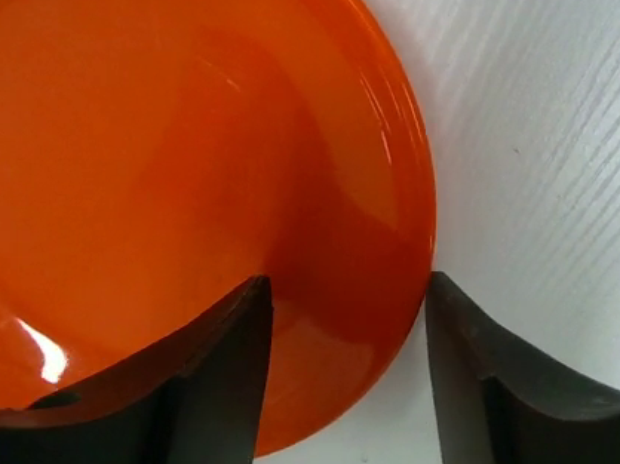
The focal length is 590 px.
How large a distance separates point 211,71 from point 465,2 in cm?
5.7

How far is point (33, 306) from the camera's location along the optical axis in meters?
0.16

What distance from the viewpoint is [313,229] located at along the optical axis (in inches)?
5.60

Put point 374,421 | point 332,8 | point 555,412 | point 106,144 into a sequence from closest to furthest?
point 555,412, point 332,8, point 106,144, point 374,421

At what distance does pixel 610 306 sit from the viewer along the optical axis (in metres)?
0.14

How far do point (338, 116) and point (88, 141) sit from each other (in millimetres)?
60

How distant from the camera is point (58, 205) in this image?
150mm

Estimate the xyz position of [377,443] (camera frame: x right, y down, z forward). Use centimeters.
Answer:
(2.0, 6.2, 17.4)

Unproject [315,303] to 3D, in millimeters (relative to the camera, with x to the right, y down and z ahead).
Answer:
(2, 18, 151)

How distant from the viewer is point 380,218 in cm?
13.7

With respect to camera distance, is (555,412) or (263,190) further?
(263,190)

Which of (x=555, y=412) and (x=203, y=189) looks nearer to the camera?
(x=555, y=412)

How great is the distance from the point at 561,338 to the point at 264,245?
0.08 m

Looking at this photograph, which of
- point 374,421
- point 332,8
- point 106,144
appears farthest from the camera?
point 374,421

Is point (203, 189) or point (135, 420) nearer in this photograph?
point (135, 420)

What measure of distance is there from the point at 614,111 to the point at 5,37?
0.14 metres

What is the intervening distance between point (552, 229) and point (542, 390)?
74 millimetres

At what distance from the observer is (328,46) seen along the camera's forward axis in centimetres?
12.3

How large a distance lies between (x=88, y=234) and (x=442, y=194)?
89mm

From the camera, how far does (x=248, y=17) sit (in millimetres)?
124

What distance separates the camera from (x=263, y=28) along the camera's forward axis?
0.12 metres

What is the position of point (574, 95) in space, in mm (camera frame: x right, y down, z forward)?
(59, -30, 125)

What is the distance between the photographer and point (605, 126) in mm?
126
